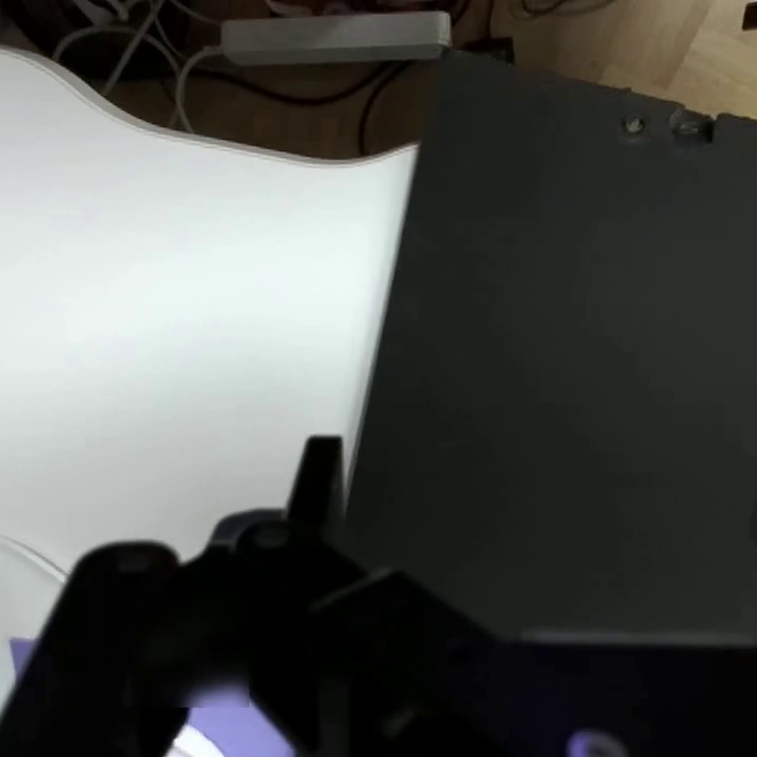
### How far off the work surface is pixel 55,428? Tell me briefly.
It's 0.0 cm up.

